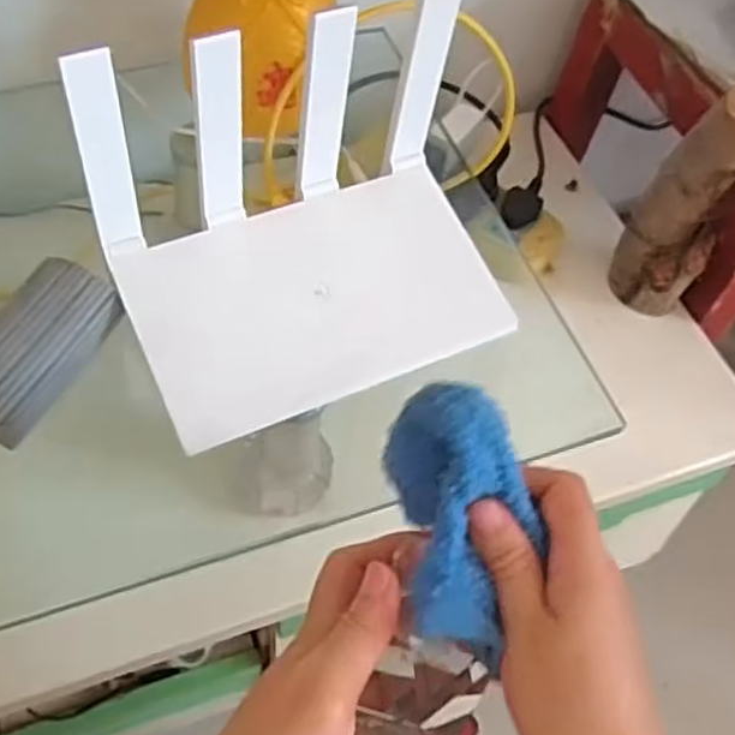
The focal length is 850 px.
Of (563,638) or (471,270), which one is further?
(471,270)

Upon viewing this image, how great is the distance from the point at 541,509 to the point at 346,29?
273mm

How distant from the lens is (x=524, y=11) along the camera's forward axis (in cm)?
79.6

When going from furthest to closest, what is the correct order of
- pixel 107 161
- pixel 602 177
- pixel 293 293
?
pixel 602 177
pixel 293 293
pixel 107 161

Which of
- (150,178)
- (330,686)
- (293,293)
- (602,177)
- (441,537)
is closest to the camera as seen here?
(330,686)

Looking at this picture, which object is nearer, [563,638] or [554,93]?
[563,638]

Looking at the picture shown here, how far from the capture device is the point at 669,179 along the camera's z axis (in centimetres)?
65.2

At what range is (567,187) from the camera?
2.684 ft

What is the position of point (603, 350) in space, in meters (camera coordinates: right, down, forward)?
(0.210, -0.016, 0.775)

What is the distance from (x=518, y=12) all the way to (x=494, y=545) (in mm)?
608

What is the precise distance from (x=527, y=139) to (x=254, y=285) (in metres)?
0.385

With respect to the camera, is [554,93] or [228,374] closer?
[228,374]

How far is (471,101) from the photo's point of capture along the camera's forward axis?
779 mm

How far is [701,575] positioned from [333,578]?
2.289 ft

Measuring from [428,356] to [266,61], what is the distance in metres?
0.222

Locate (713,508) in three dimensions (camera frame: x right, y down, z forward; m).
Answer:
(0.383, 0.156, 0.976)

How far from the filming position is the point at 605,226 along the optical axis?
31.29 inches

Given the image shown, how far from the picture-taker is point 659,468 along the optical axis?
2.355ft

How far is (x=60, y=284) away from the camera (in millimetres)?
491

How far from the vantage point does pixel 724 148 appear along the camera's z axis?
0.596 meters

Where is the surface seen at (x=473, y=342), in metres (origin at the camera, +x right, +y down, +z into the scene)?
(0.066, -0.016, 0.538)

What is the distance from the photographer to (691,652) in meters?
0.934

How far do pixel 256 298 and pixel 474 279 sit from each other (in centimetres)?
14.0
